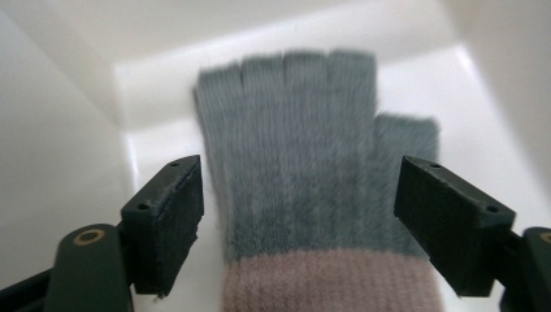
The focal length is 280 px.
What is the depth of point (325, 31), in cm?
17.3
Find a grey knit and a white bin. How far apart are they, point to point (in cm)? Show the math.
Grey knit: at (304, 154), depth ≈ 14.9 cm
White bin: at (104, 59), depth ≈ 16.5 cm
Difference across the image ≈ 12.9 cm
Depth difference = 16.5 - 14.9 = 1.6 cm
Total distance = √(difference across the image² + depth difference²) = √(12.9² + 1.6²) = 13.0 cm
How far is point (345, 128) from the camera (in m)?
0.154
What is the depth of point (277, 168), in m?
0.146
